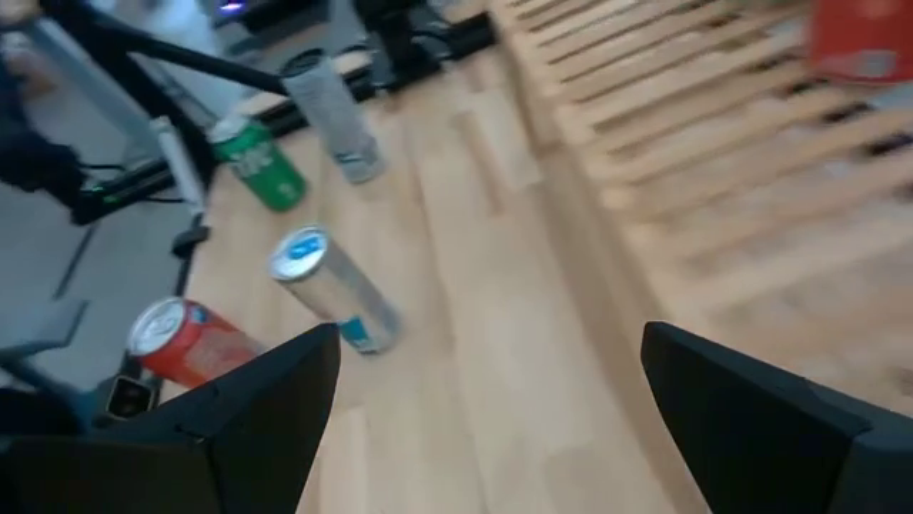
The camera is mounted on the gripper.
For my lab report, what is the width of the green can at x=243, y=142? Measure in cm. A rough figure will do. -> 6 cm.
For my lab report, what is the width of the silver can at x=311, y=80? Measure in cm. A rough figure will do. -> 6 cm.
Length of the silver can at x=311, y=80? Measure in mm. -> 160 mm.
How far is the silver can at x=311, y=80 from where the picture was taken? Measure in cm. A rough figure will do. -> 49 cm.
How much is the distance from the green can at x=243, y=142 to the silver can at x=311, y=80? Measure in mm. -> 116 mm.
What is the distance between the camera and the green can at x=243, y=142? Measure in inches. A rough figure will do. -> 21 in.
